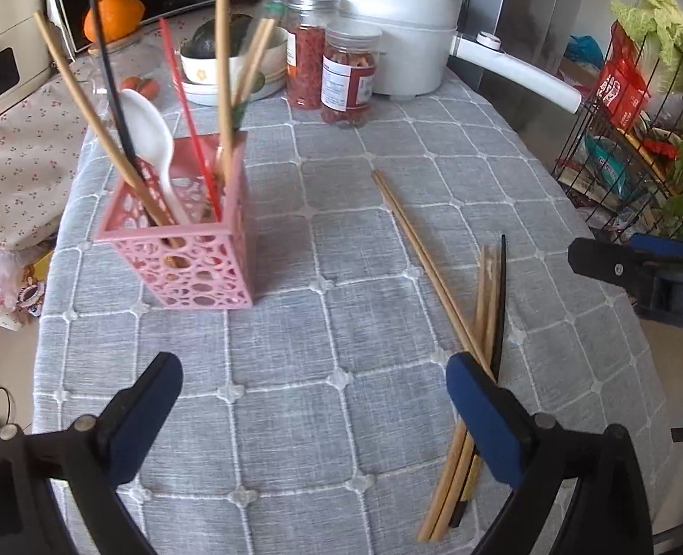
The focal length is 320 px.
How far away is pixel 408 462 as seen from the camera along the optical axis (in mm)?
170

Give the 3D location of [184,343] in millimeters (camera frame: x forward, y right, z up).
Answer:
(196, -108, -47)

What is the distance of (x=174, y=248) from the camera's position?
142 mm

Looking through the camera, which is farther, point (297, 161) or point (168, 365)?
point (297, 161)

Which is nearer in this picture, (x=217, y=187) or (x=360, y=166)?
(x=217, y=187)

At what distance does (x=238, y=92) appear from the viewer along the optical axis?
0.142m

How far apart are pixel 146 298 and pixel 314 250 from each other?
13.8cm

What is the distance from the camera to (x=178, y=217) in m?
0.165

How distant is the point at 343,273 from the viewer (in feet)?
0.775

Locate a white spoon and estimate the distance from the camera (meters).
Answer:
[153,135], 0.146 meters

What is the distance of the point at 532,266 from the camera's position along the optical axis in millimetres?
257

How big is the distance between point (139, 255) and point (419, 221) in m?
0.222

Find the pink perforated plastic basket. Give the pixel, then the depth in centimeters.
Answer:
(189, 252), 14.6 centimeters

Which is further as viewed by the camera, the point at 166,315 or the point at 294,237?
the point at 294,237

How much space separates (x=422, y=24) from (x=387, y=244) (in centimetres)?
27.3

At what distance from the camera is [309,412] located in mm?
182

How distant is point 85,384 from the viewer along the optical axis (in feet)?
0.541

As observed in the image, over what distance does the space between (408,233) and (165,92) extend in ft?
1.321

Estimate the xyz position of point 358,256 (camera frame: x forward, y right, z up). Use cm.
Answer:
(24.6, 1.3, 1.7)
